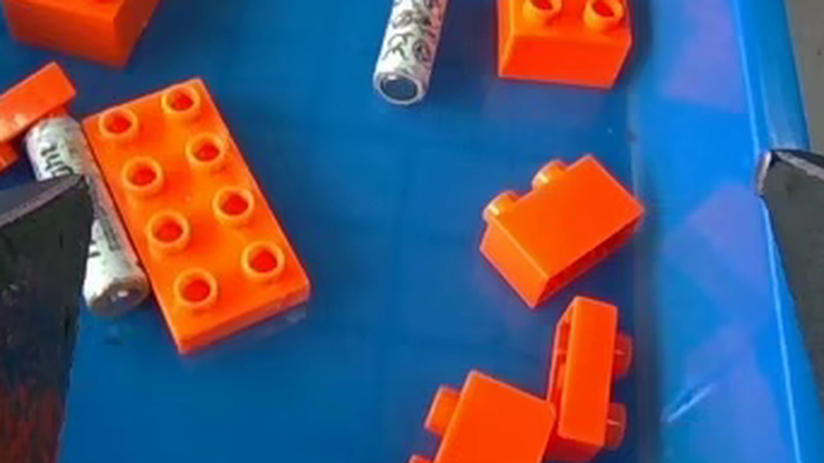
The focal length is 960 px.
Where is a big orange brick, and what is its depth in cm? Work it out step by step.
Location: (193, 208)
Opposite edges: (131, 239), (255, 185)
Apparent size = sqrt((255 - 131)**2 + (239 - 185)**2) = 135 px
Physical size ~ 2.9 cm
Distance from the camera = focal length * physical size / apparent size = 960 * 2.9 / 135 = 20.6 cm
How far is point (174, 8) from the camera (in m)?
0.250
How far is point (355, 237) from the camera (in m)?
0.214
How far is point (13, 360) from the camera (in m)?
0.076
